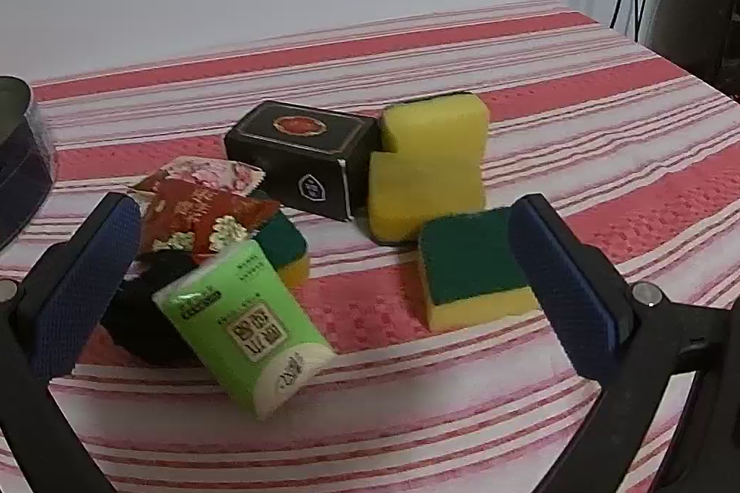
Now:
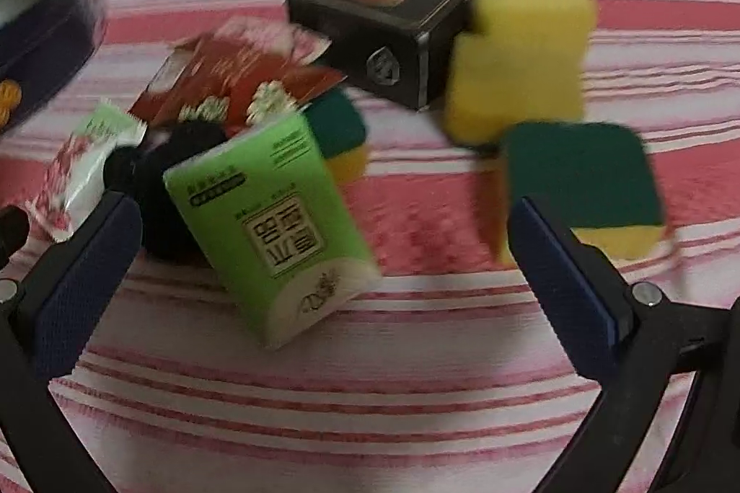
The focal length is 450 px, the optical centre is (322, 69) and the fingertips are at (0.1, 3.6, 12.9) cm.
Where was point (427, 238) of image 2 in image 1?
[368, 321]
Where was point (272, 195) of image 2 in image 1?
[243, 304]
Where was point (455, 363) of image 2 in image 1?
[410, 410]
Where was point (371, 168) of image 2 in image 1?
[313, 272]
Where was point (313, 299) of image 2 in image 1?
[286, 377]
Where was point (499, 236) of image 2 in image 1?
[426, 311]
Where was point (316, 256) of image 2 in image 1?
[283, 344]
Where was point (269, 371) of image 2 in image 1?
[262, 439]
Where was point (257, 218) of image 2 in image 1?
[234, 322]
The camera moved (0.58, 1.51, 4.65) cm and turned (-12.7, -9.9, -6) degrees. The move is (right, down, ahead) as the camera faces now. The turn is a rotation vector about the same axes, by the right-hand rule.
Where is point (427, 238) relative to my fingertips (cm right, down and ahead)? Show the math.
In image 1: (368, 321)
Lens distortion: too large to triangulate
Depth ≈ 16.9 cm
Right of the camera ≈ 4.2 cm
Down from the camera ≈ 6.8 cm
From the fingertips = (right, down, depth) - fingertips = (4.2, 6.8, 16.9) - (0.1, 3.6, 12.9) = (4.1, 3.2, 4.0) cm
Is that point where the fingertips would close? no
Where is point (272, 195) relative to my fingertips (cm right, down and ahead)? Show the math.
In image 1: (243, 304)
Lens distortion: too large to triangulate
Depth ≈ 13.3 cm
Right of the camera ≈ -1.5 cm
Down from the camera ≈ 3.9 cm
From the fingertips = (right, down, depth) - fingertips = (-1.5, 3.9, 13.3) - (0.1, 3.6, 12.9) = (-1.6, 0.3, 0.4) cm
Is that point where the fingertips would close? yes
